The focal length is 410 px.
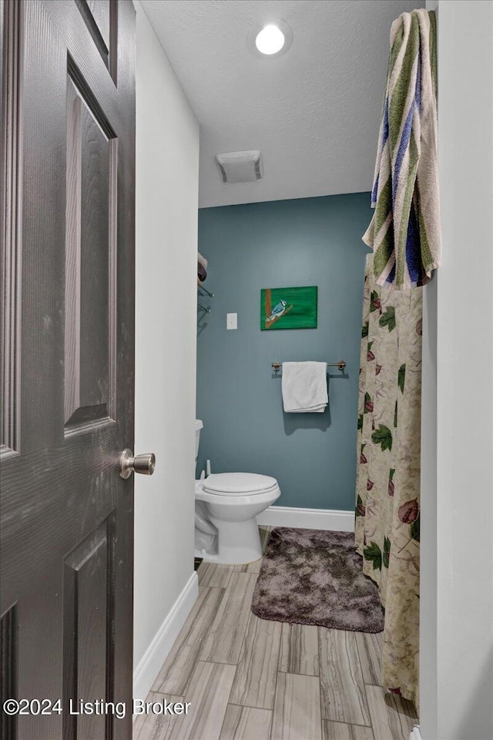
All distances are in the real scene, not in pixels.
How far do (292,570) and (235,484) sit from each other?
52 cm

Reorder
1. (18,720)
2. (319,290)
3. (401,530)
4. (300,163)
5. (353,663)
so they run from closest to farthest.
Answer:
(18,720) → (401,530) → (353,663) → (300,163) → (319,290)

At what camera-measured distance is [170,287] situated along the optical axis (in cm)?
158

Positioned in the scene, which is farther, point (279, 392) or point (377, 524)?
point (279, 392)

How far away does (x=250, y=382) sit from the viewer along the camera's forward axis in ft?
9.20

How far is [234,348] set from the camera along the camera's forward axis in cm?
282

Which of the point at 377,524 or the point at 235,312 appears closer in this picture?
the point at 377,524

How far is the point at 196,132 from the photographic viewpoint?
1.89 metres

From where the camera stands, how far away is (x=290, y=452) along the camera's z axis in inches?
108

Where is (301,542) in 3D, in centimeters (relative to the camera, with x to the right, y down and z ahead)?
(33, 104, 246)

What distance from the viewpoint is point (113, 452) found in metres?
0.75

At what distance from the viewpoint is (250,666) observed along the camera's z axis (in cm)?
142

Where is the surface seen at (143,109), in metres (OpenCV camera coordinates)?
(-0.33, -0.85, 1.32)

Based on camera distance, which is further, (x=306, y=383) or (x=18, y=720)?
(x=306, y=383)

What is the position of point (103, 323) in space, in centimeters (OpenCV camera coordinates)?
(-25, -8, 71)

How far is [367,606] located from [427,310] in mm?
1406

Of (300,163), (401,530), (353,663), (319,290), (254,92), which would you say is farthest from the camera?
(319,290)

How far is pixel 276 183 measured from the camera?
2498 millimetres

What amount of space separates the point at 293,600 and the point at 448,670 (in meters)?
0.99

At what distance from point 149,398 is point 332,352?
162 centimetres

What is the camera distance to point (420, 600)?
1063 mm

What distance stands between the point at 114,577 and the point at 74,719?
0.66ft

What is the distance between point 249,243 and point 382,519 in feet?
6.31
